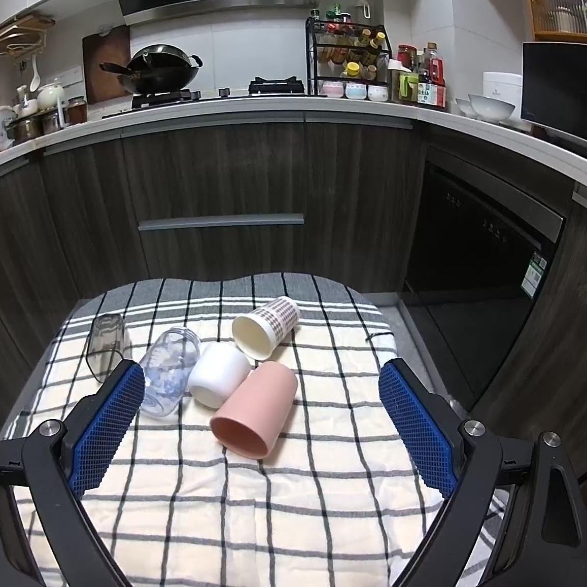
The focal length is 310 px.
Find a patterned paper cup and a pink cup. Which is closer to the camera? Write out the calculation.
Patterned paper cup: at (257, 331), depth ≈ 43.6 cm
Pink cup: at (249, 423), depth ≈ 29.0 cm
Compare the depths: 29.0 < 43.6
Closer: pink cup
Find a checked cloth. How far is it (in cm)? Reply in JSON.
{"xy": [337, 508], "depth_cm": 25.9}
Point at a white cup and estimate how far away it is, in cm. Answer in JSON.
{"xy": [221, 368], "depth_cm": 37.0}
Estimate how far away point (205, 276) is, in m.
1.185
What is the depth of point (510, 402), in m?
0.480
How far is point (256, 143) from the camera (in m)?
0.913
